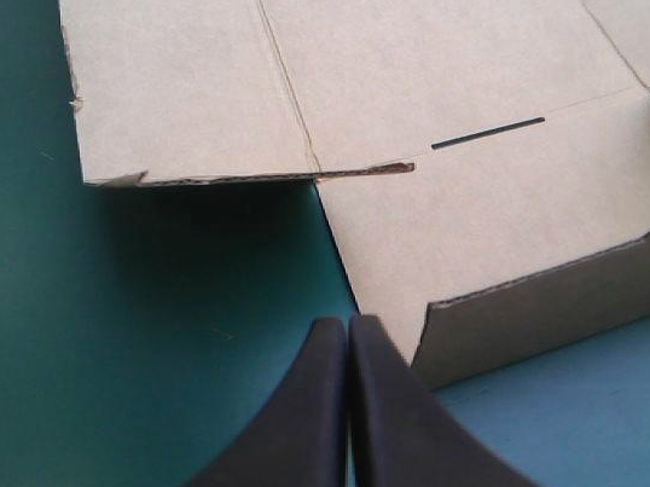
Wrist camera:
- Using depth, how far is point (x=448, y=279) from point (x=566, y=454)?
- Measured in 3D, the distance from point (x=448, y=279) to point (x=566, y=454) is 7.6 cm.
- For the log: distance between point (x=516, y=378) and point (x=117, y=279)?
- The distance separating point (x=516, y=378) and point (x=117, y=279) is roughly 16.3 cm.
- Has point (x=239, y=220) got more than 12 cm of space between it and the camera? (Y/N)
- Y.
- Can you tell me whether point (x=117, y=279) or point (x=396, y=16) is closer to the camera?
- For point (x=117, y=279) versus point (x=396, y=16), closer to the camera is point (x=117, y=279).
